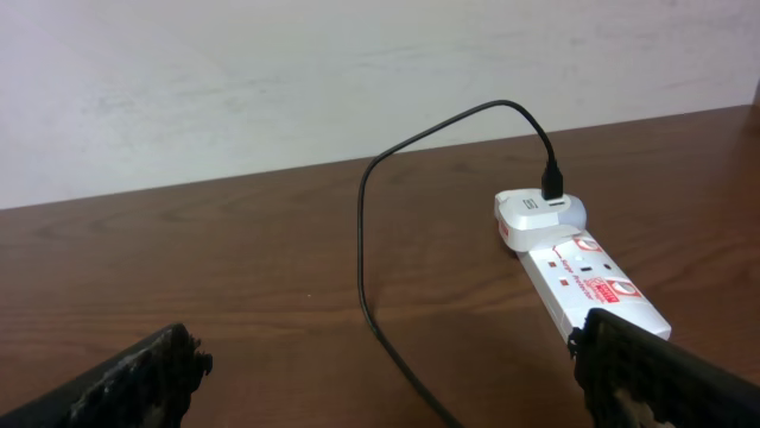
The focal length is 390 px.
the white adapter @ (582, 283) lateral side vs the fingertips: right
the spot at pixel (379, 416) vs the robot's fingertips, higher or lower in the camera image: lower
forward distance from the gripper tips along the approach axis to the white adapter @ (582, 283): 16.9 cm
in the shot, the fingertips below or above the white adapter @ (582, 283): below
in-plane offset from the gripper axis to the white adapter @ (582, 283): 15.3 cm to the right, then 9.7 cm down
